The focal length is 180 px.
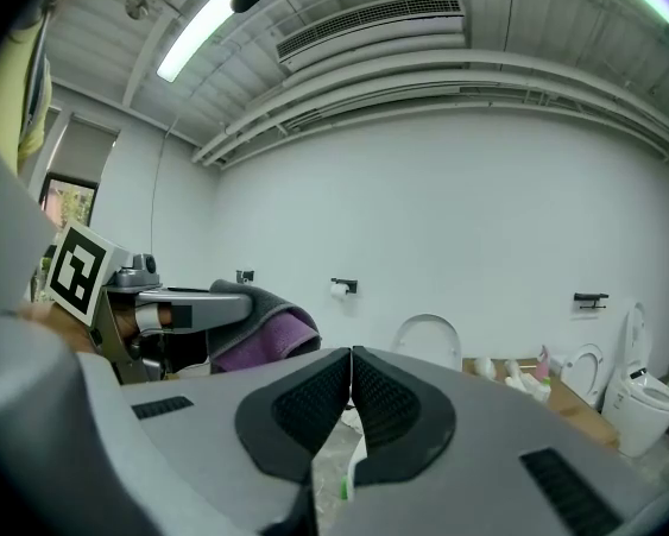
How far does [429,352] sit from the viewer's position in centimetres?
76.9

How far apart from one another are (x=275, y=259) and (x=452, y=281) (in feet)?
4.756

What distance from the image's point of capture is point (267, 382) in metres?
0.069

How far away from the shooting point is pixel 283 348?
6.17 inches

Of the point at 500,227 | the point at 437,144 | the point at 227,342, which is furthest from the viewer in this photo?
the point at 437,144

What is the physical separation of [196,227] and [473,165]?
3.124 metres

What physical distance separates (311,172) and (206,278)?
80.83 inches

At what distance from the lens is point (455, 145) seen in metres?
0.957

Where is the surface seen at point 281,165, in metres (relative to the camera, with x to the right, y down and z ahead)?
(-0.584, -1.075, 1.721)

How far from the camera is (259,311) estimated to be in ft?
0.568

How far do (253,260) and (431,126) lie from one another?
6.627 feet

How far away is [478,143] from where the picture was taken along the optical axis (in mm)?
878

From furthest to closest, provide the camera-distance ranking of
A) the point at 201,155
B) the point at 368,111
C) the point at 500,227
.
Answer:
the point at 201,155, the point at 368,111, the point at 500,227

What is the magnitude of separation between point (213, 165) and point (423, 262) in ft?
10.071

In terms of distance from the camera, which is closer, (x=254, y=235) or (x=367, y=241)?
(x=367, y=241)

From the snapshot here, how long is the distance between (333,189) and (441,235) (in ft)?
2.974

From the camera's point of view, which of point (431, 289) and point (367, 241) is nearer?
point (431, 289)

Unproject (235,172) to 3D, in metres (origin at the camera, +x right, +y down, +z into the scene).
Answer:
(-1.377, -1.282, 2.147)

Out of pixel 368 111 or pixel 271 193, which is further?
pixel 271 193

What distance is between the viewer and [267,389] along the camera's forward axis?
63 mm

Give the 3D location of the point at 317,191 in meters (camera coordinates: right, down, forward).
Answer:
(-0.150, -0.650, 1.466)

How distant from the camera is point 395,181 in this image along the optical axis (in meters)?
1.164

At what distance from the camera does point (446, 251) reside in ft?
3.265
